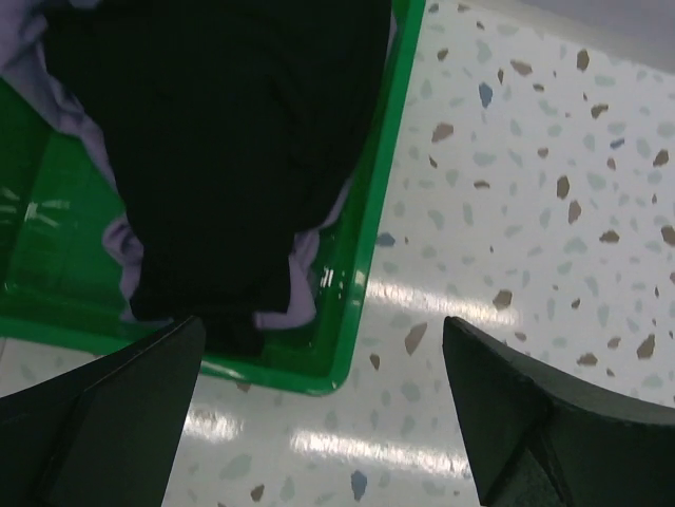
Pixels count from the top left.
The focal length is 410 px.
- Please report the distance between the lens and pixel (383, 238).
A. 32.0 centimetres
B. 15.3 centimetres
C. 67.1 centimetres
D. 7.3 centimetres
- A
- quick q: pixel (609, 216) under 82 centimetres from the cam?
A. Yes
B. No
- A
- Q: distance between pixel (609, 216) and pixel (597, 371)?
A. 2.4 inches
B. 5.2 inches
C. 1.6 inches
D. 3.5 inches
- B
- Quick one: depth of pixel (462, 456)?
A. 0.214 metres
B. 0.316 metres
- B
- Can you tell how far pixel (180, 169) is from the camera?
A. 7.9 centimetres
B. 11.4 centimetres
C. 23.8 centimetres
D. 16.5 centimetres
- C
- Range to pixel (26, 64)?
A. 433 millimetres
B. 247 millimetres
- B
